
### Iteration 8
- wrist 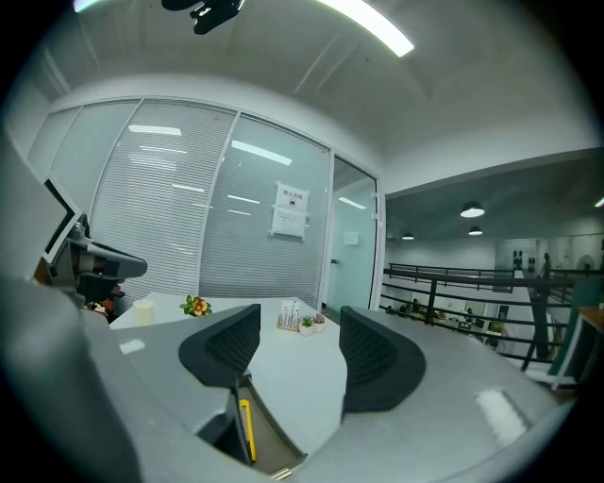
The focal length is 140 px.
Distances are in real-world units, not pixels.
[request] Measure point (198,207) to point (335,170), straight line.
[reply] ~146 cm
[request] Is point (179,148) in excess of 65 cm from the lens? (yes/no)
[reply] yes
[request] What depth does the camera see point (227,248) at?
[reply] ~103 cm

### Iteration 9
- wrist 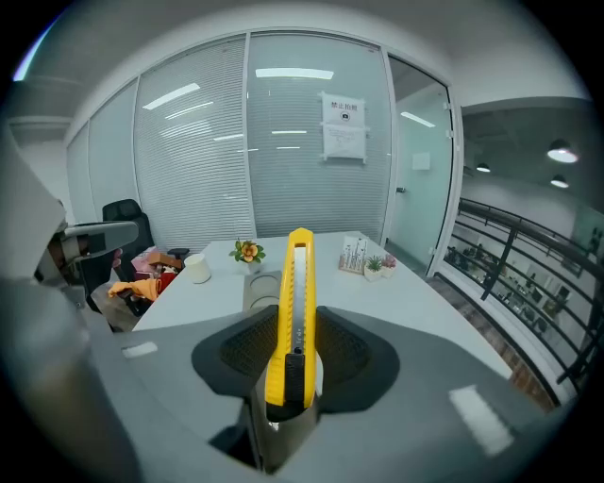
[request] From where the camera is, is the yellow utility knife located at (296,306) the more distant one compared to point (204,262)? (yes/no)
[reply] no
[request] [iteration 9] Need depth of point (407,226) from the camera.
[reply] ~177 cm
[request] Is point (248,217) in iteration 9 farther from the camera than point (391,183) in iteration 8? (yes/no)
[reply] no
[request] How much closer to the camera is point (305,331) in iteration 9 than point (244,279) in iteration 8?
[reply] 98 cm
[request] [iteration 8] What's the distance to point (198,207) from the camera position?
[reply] ~93 cm
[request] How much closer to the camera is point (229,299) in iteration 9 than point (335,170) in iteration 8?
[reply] 116 cm
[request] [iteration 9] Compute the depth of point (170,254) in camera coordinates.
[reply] ~101 cm
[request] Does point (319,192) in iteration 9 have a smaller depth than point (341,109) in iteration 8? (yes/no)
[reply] yes
